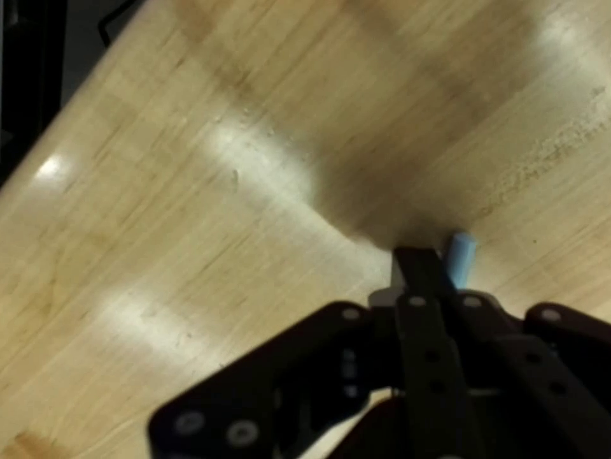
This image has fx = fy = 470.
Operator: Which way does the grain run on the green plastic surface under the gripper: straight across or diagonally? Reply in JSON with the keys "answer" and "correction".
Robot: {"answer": "diagonally", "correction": "The surface is light-brown wood, not green plastic."}
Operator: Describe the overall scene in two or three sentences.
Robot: A robotic gripper reaches in from the bottom of the view over a worn wooden tabletop, with a small cylindrical piece beside its tip. Shiny reflections and a soft shadow fall across the wood. Past the table's edge at the upper left, the background is dark.
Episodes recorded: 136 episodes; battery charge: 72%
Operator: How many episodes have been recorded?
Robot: 136 episodes
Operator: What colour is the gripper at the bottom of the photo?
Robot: Black
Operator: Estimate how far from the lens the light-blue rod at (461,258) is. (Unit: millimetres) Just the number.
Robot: 156
